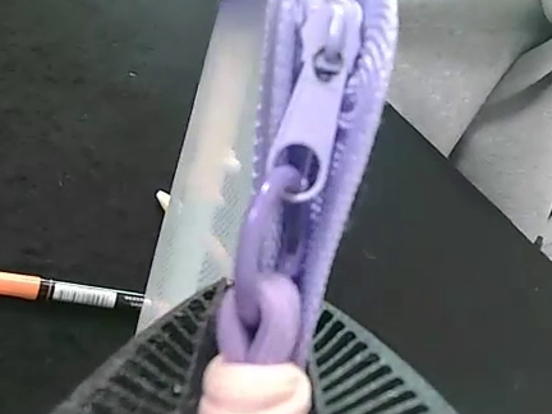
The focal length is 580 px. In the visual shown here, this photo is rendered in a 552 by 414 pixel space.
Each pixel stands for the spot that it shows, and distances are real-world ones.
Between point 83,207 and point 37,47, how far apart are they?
0.115 meters

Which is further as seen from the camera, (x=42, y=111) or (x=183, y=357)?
(x=42, y=111)

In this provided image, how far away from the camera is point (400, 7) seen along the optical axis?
1.692ft

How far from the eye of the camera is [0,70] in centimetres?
33.5

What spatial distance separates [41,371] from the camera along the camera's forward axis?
0.858 ft

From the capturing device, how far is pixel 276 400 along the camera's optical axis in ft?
0.315

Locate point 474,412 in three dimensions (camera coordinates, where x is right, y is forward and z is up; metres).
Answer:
(0.125, 0.364, -0.129)

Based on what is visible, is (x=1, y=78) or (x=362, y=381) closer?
(x=362, y=381)

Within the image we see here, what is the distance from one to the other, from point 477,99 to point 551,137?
7.8cm

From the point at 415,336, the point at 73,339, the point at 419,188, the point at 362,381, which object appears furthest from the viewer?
the point at 419,188

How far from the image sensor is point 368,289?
1.241 ft

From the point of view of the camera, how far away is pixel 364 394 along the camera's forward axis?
0.095m

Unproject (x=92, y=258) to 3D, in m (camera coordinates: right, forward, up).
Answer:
(-0.094, 0.299, -0.026)

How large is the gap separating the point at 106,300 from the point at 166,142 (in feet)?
0.385

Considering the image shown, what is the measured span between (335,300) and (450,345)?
9.1 cm

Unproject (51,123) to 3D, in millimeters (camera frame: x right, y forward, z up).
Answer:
(-127, 332, 48)

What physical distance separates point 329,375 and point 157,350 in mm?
32

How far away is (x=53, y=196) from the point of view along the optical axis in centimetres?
30.9

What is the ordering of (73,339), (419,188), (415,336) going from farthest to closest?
(419,188) → (415,336) → (73,339)

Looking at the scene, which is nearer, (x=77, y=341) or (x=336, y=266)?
(x=77, y=341)

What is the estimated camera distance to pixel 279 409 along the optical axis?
0.315 ft

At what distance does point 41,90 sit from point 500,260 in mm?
362

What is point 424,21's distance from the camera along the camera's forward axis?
0.521 metres
